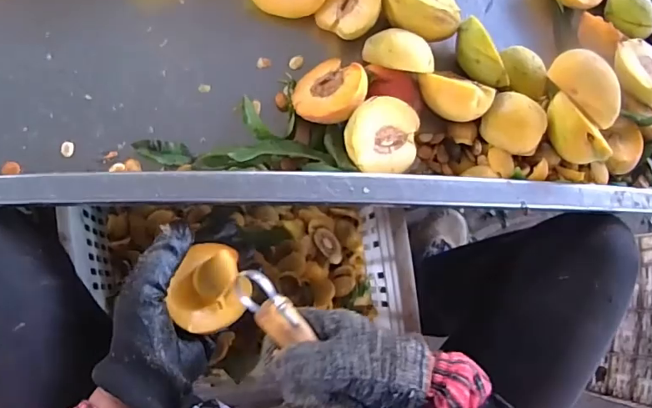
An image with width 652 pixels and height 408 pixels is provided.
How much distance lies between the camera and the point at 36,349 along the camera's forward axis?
323 millimetres

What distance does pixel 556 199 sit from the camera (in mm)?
397

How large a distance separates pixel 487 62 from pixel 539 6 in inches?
6.54

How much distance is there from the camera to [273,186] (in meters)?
0.354

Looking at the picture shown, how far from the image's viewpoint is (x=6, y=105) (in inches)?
14.71

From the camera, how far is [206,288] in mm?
354

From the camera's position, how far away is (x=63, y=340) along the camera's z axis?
1.201 feet

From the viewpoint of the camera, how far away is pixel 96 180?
12.81 inches

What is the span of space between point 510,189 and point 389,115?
0.111m

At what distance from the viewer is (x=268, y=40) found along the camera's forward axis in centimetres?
42.9

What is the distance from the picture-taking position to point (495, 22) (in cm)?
48.7

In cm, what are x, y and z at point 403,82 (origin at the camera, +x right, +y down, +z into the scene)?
(6.5, -9.9, 41.1)

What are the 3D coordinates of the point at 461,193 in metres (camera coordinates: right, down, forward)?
(0.102, -0.008, 0.378)

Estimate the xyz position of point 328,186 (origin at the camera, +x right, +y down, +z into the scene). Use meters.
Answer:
(0.002, -0.013, 0.363)
